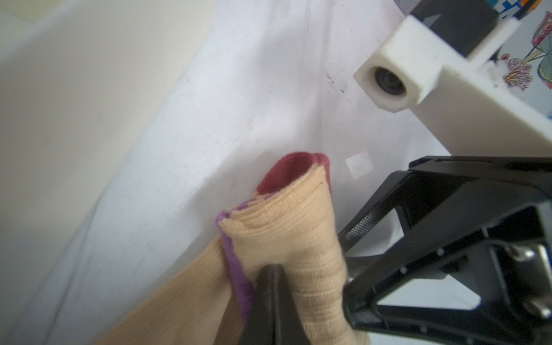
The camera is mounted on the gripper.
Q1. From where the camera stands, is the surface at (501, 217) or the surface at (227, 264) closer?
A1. The surface at (501, 217).

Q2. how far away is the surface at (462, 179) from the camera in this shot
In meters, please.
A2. 0.093 metres.

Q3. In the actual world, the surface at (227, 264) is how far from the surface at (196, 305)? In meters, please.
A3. 0.021 metres.

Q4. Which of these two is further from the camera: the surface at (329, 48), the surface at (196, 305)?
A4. The surface at (329, 48).

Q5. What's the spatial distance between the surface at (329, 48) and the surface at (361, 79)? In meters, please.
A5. 0.116 metres.

